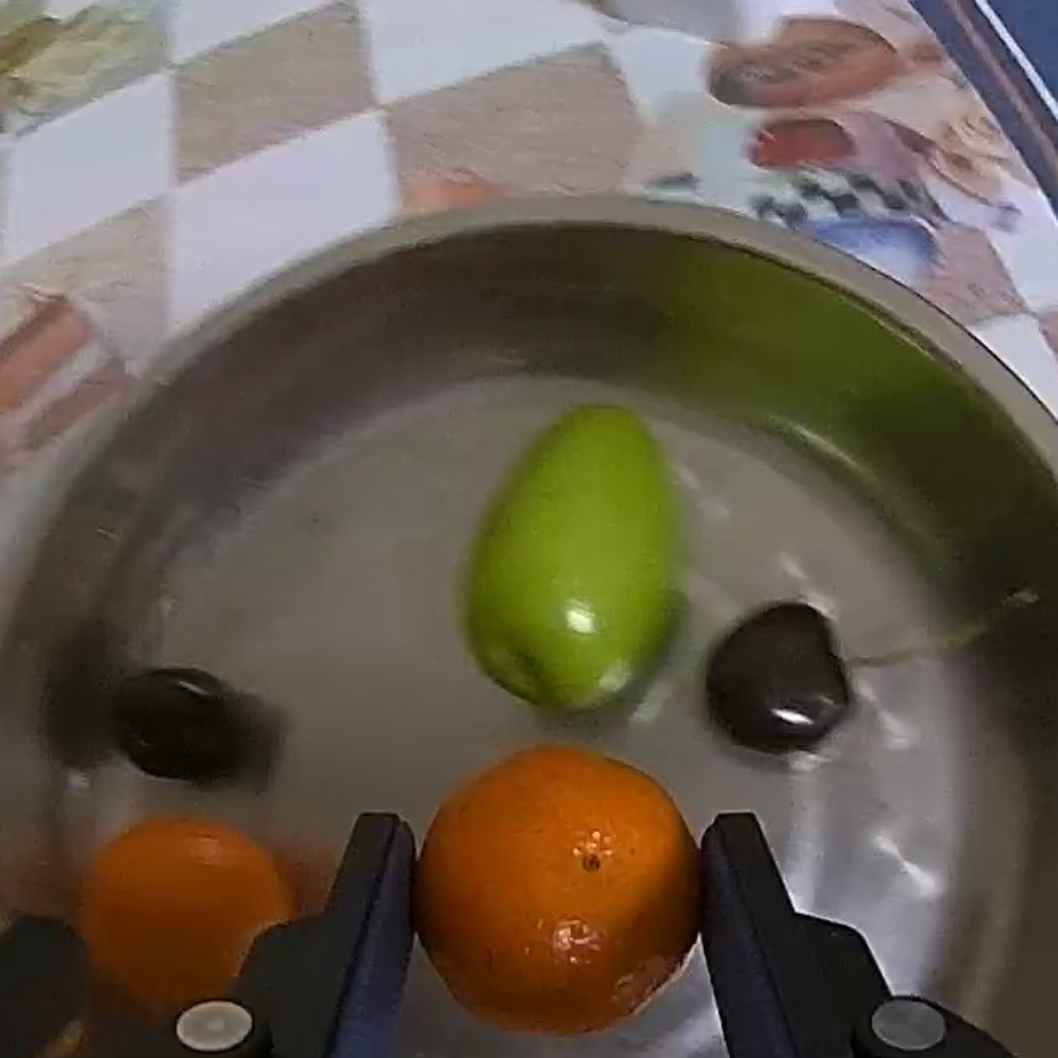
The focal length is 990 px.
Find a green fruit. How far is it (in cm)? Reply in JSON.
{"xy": [573, 555], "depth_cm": 16.4}
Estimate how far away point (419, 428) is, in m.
0.215
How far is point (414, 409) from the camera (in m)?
0.215
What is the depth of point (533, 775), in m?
0.120
